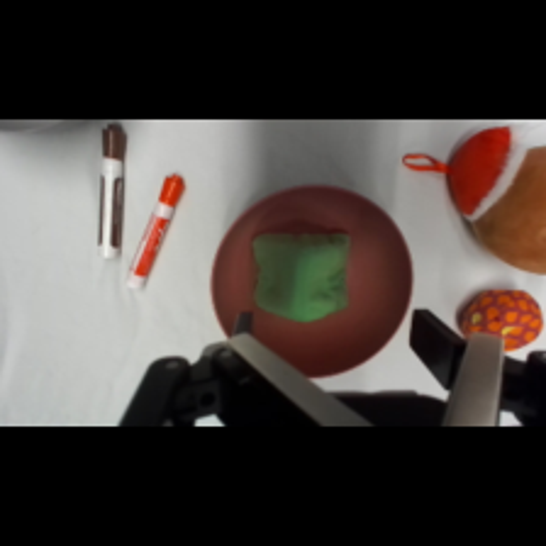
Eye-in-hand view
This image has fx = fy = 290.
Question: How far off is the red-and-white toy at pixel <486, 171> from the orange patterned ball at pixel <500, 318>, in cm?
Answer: 14.0 centimeters

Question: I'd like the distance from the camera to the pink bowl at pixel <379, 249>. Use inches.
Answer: Roughly 10.9 inches from the viewpoint.

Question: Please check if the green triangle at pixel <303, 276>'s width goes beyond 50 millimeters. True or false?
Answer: true

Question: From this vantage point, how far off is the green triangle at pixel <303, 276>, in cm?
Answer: That's 26.9 centimeters.

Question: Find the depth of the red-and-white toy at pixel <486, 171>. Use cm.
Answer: It's 25.0 centimeters away.

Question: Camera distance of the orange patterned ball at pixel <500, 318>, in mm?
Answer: I'd say 285 millimeters.

